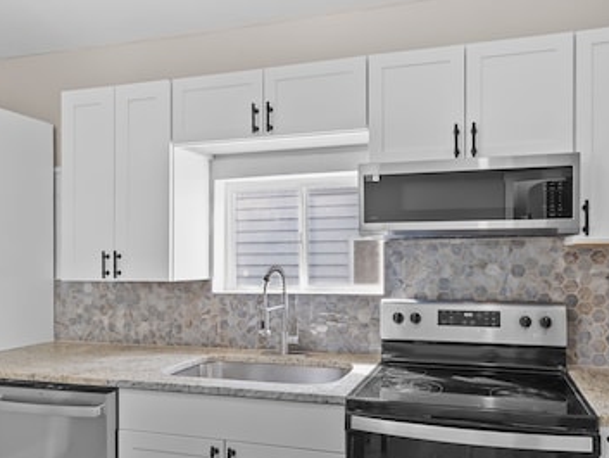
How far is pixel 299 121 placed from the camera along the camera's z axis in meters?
2.44

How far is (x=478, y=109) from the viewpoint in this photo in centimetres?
214

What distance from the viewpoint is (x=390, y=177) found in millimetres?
2150

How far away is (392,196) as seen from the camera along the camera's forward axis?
2.14m

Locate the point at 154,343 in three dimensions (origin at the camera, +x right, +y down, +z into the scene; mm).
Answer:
(-791, 613, 3063)

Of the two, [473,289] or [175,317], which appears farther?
[175,317]

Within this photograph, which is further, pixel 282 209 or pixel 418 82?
pixel 282 209

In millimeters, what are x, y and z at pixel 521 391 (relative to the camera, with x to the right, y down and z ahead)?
(767, 572, 1899)

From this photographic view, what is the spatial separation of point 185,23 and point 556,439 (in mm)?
2568

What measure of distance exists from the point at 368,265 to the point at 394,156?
2.06ft

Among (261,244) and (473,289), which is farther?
(261,244)

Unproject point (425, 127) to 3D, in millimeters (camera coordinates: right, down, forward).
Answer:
(483, -400, 2221)

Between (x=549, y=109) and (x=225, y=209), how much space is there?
167 centimetres

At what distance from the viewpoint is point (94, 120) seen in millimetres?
2882

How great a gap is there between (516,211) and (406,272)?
0.69 meters

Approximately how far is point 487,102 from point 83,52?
7.63 ft

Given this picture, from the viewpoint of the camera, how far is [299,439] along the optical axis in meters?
1.94

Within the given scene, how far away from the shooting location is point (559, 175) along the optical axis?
1.93m

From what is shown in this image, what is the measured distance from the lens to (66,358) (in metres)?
2.69

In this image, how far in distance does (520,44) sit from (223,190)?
1.60 metres

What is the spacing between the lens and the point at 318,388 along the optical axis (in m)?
1.99
